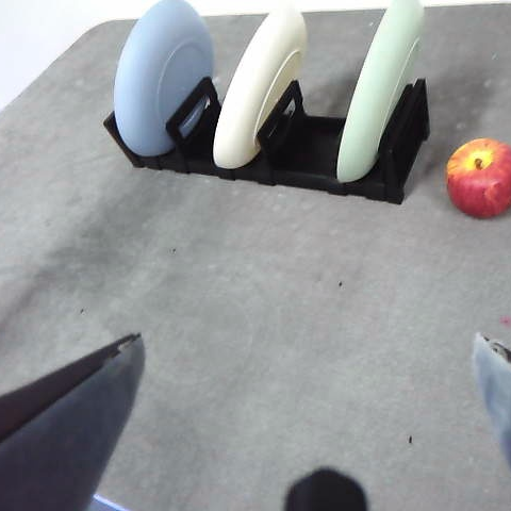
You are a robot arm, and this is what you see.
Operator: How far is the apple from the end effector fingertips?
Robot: 36.5 centimetres
